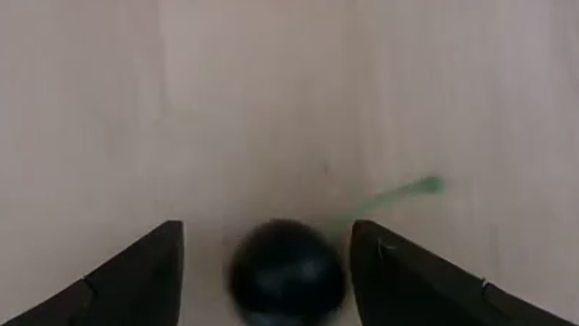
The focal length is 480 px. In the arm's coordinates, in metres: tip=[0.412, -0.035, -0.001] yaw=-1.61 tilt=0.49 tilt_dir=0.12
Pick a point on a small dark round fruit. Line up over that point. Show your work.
Small dark round fruit: pixel (289, 279)
Where the gripper would land: (270, 247)
Gap right in the image ~ 0.003 m
Gap up in the image ~ -0.006 m
Image right, in the arm's axes = (cos(yaw), sin(yaw)) = (cos(-1.61), sin(-1.61)) = (-0.039, -0.999)
Image up, in the arm's axes = (-sin(yaw), cos(yaw)) = (0.999, -0.039)
Move = gap right * image right + gap up * image up = 0.003 * (-0.039, -0.999) + (-0.006) * (0.999, -0.039) = (-0.006, -0.003) m
Goal = tip + move = (0.412, -0.035) + (-0.006, -0.003) = (0.406, -0.038) m
Distance to move = sqrt((-0.006)**2 + (-0.003)**2) = 0.007 m
Already lined up (within 0.02 m)? 0.007 < 0.02, so yes
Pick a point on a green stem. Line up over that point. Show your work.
Green stem: pixel (399, 196)
Where the gripper would land: (270, 247)
Gap right in the image ~ 0.032 m
Gap up in the image ~ 0.012 m
Image right, in the arm's axes = (cos(yaw), sin(yaw)) = (cos(-1.61), sin(-1.61)) = (-0.039, -0.999)
Image up, in the arm's axes = (-sin(yaw), cos(yaw)) = (0.999, -0.039)
Move = gap right * image right + gap up * image up = 0.032 * (-0.039, -0.999) + 0.012 * (0.999, -0.039) = (0.011, -0.032) m
Goal = tip + move = (0.412, -0.035) + (0.011, -0.032) = (0.423, -0.067) m
Distance to move = sqrt(0.011**2 + (-0.032)**2) = 0.034 m
Already lined up (within 0.02 m)? 0.034 >= 0.02, so no
